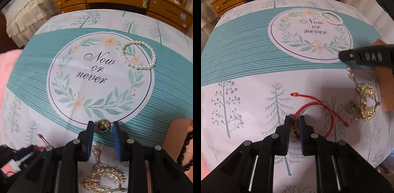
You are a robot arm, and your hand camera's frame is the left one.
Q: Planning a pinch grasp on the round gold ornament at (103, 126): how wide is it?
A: about 0.7 inches
